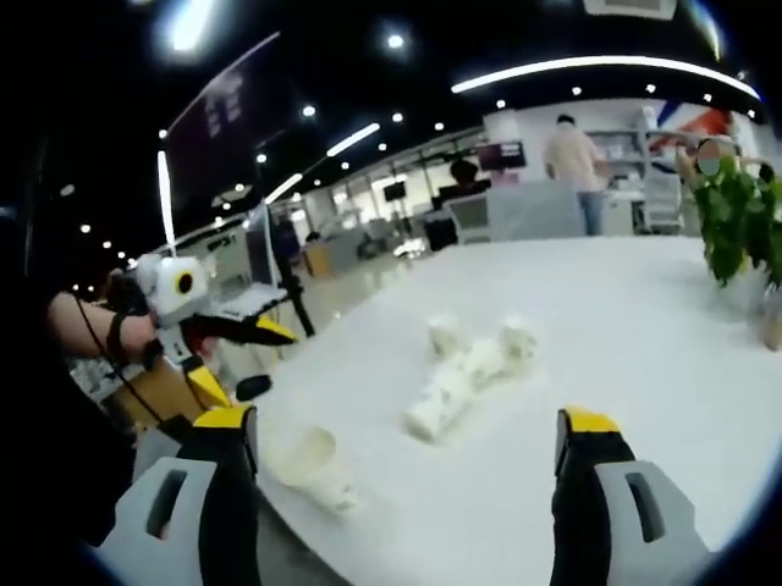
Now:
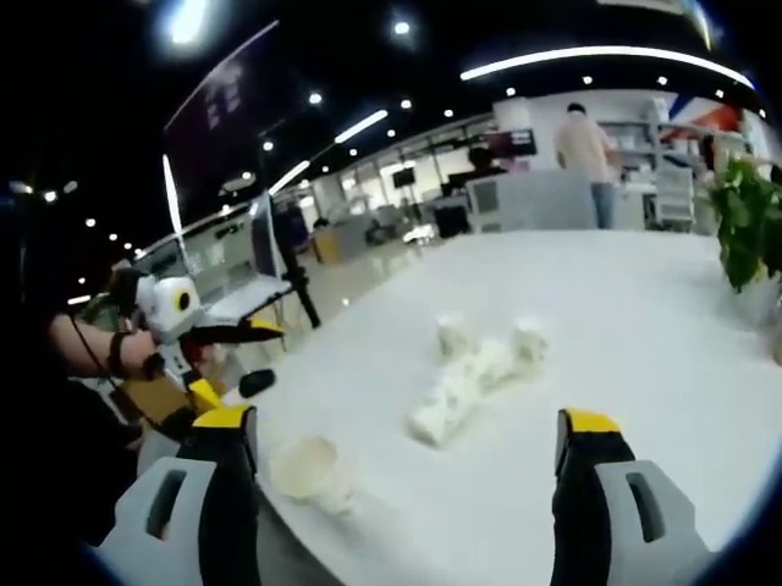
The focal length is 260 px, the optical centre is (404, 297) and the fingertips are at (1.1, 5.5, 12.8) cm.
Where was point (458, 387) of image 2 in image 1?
[451, 384]
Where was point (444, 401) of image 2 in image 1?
[438, 396]
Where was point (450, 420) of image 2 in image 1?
[444, 415]
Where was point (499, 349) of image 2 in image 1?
[489, 348]
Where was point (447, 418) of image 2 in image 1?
[442, 412]
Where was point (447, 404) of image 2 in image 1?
[442, 400]
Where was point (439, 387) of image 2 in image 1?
[432, 385]
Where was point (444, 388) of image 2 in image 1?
[437, 386]
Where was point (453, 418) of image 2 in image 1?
[448, 413]
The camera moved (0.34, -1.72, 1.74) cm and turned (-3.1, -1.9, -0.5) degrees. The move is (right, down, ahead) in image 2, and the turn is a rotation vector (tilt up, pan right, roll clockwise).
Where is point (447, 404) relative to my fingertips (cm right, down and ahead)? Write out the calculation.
Match in image 1: (442, 400)
Lens distortion: too large to triangulate
Estimated depth ≈ 27.2 cm
Right of the camera ≈ 4.9 cm
Down from the camera ≈ 12.1 cm
From the fingertips = (right, down, depth) − fingertips = (4.9, 12.1, 27.2) − (1.1, 5.5, 12.8) = (3.8, 6.6, 14.4) cm
Between the fingers? no
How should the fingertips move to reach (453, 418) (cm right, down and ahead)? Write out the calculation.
Match in image 1: (448, 413)
Lens distortion: too large to triangulate
Estimated depth ≈ 27.0 cm
Right of the camera ≈ 5.6 cm
Down from the camera ≈ 13.8 cm
From the fingertips = (right, down, depth) − fingertips = (5.6, 13.8, 27.0) − (1.1, 5.5, 12.8) = (4.5, 8.3, 14.2) cm
Between the fingers? no
